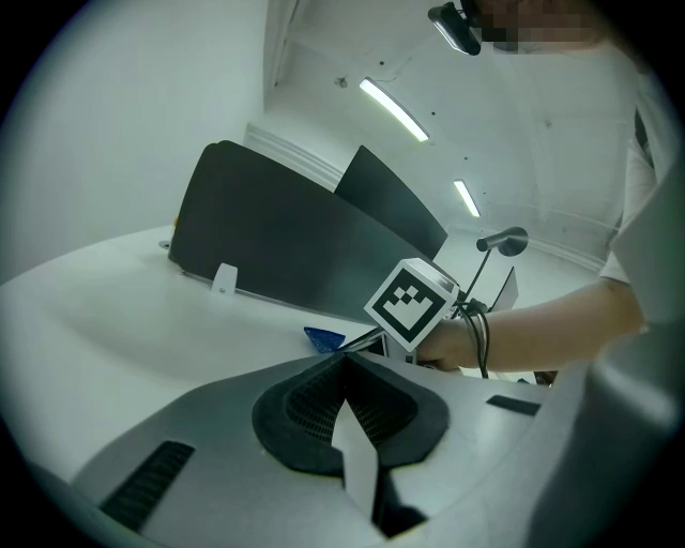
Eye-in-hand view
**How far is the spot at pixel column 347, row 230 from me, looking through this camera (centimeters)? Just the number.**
32.3

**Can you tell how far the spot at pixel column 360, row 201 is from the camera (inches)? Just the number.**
18.6

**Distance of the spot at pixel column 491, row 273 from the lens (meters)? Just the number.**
3.038

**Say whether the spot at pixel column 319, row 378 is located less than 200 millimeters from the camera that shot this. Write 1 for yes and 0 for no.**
1

